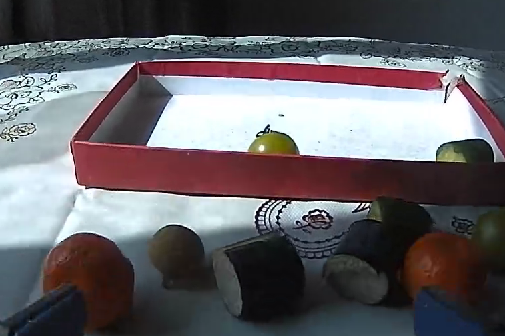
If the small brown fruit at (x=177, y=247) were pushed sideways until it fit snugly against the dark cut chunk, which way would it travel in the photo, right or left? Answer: Right.
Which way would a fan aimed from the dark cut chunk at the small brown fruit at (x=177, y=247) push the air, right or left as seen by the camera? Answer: Left.
